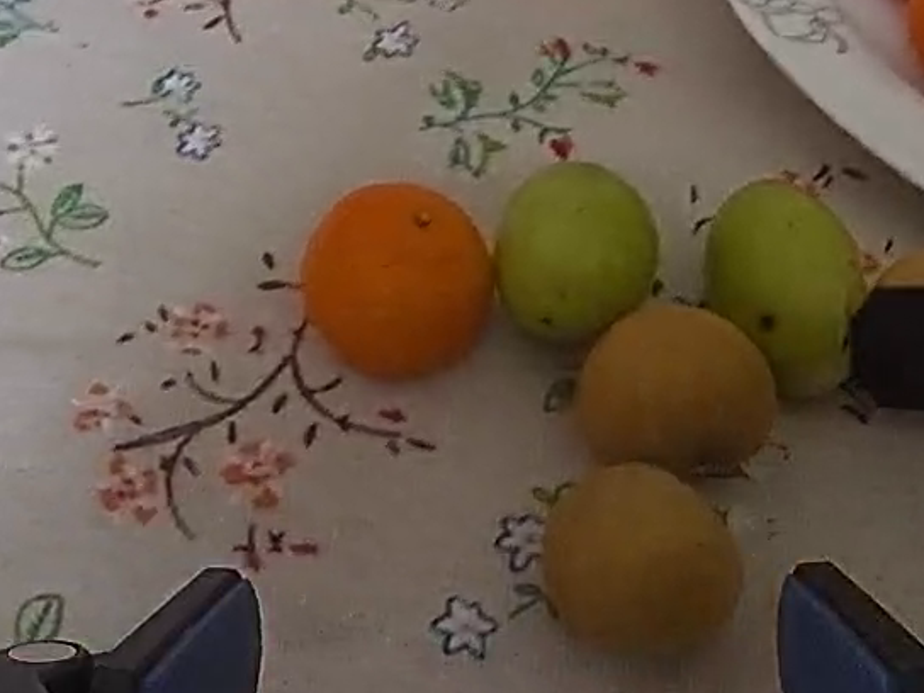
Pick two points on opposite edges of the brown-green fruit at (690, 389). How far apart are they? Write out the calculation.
True size ≈ 3.1 cm
Opposite edges: (579, 375), (776, 401)
Size in the image = √((776 - 579)² + (401 - 375)²) = 199 px
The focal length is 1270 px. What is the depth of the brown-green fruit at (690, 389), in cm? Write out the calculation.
Distance = focal length × true size / size in the image = 1270 × 3.1 / 199 = 19.8 cm
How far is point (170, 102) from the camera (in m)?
0.24
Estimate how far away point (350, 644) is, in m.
0.18
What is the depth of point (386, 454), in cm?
20.2
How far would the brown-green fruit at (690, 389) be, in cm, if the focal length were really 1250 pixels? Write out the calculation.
Distance = focal length × true size / size in the image = 1250 × 3.1 / 199 = 19.5 cm
